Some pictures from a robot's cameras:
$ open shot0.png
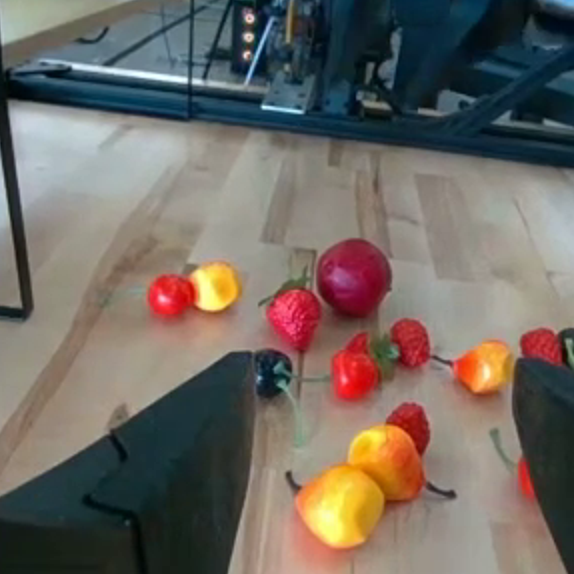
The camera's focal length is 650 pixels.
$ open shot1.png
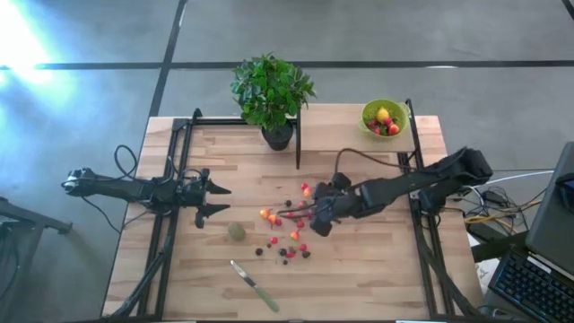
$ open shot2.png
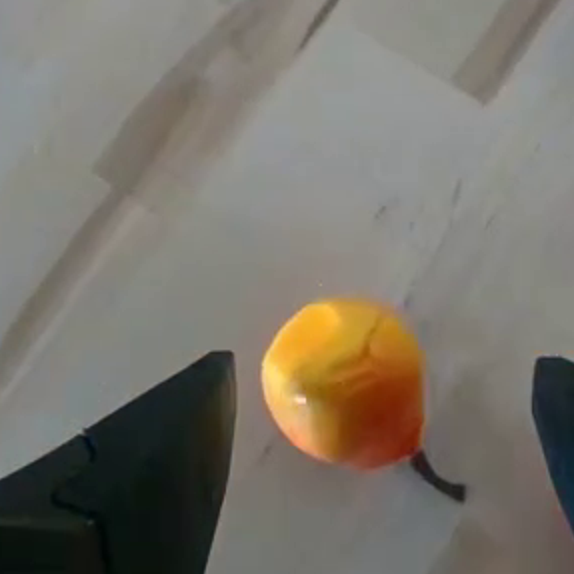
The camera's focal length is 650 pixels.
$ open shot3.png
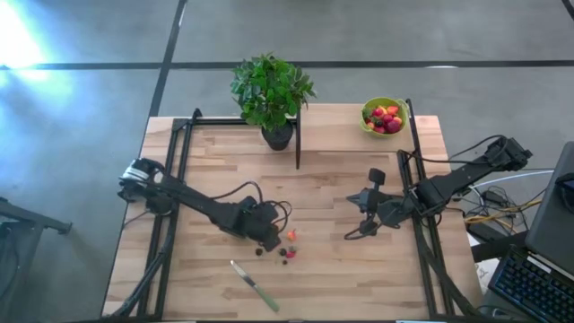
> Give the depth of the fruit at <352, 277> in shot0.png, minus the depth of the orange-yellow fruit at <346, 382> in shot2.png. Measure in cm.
28.6 cm.
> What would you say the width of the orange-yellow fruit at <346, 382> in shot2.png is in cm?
3.1 cm.
